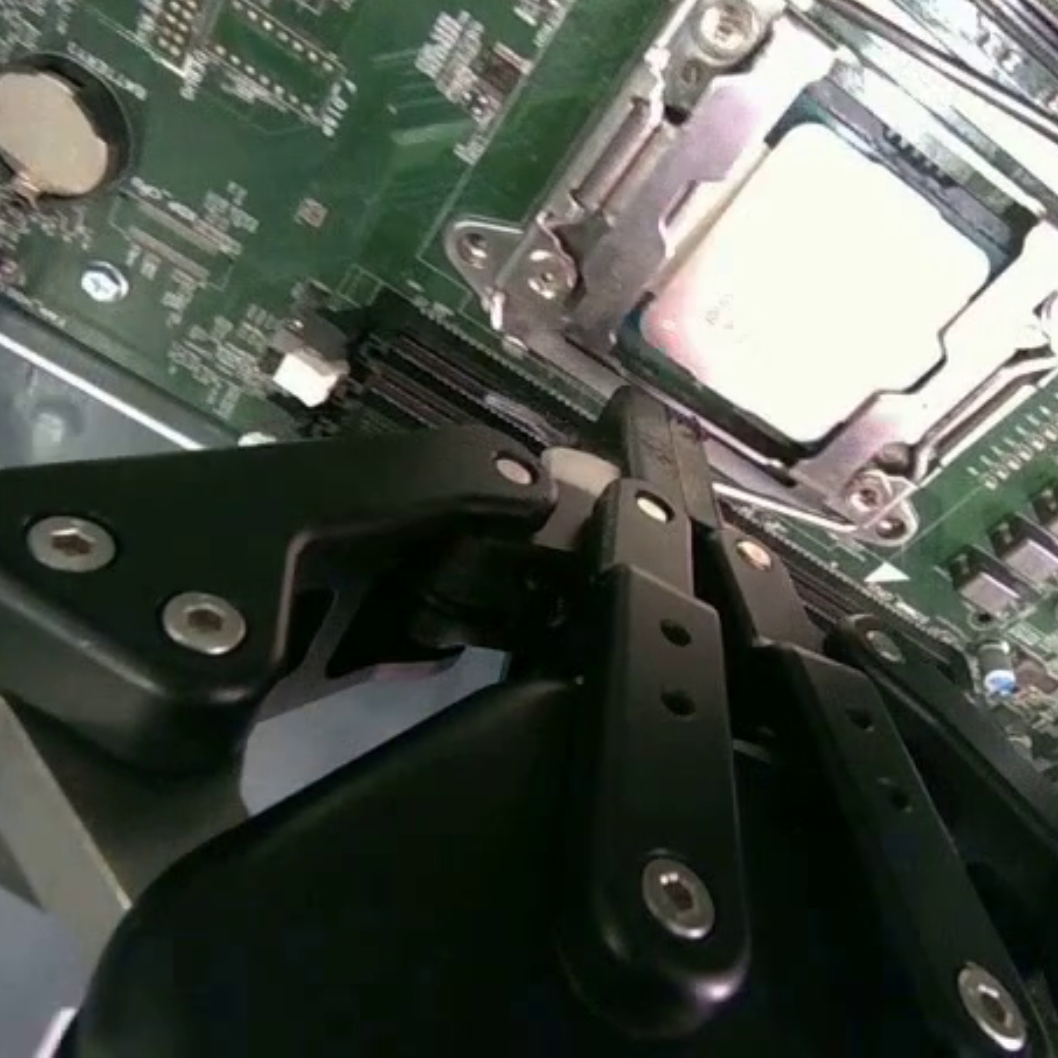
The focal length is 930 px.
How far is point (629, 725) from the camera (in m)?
0.076
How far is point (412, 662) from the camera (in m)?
0.106
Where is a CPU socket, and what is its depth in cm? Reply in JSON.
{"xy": [841, 262], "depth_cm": 14.2}
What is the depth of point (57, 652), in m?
0.066
